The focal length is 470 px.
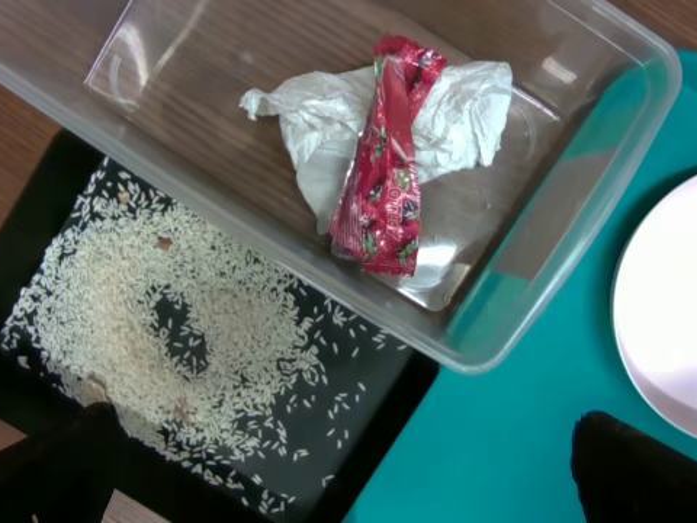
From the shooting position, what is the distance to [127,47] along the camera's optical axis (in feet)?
1.023

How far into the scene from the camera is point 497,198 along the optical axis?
0.317 meters

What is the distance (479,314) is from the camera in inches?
10.82

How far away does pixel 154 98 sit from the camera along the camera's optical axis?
0.316 m

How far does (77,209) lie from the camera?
316mm

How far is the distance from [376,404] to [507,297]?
0.415 feet

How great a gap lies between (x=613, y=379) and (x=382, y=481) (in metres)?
0.174

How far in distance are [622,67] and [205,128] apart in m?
0.249

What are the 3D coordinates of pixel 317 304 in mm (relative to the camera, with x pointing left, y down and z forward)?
(21, 29, 319)

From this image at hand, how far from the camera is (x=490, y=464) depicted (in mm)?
324

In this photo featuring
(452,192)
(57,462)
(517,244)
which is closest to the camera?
(57,462)

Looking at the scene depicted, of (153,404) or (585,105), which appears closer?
(585,105)

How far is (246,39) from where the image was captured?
0.315 metres

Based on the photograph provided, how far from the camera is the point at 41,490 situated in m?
0.071

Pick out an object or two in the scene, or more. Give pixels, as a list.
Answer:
- clear tub (174,66)

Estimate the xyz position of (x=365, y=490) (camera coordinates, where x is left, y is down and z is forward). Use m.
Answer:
(-0.011, 0.158, 0.324)

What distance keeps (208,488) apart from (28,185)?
8.98 inches

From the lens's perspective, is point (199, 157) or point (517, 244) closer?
point (517, 244)
